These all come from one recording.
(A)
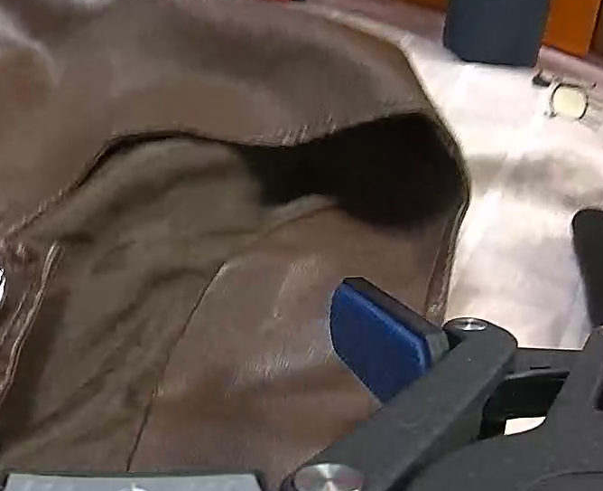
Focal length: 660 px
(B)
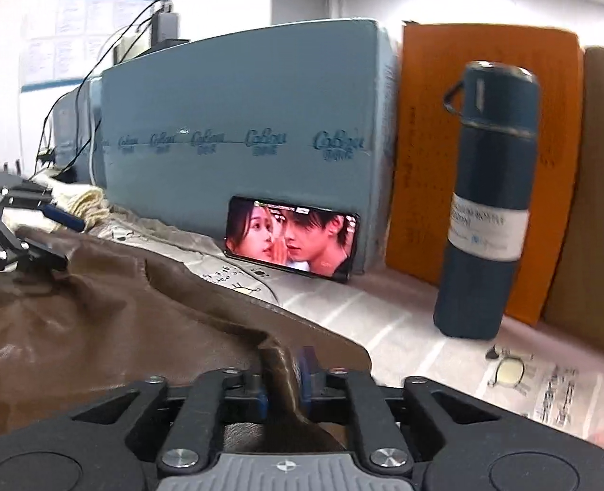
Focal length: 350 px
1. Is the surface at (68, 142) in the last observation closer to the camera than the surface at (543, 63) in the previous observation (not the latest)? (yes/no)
No
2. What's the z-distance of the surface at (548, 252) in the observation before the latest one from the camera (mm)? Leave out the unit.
239
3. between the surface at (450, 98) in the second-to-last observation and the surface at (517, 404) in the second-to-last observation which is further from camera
surface at (450, 98) in the second-to-last observation
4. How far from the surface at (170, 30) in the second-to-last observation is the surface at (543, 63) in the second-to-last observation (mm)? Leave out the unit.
250
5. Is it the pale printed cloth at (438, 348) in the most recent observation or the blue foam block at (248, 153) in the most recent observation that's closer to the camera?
pale printed cloth
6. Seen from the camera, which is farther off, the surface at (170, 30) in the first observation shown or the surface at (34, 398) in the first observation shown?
surface at (170, 30) in the first observation shown
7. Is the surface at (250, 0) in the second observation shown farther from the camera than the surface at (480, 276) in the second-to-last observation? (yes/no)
Yes
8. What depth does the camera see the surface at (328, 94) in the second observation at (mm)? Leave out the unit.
344
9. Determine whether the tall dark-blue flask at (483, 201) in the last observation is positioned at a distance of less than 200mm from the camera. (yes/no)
No
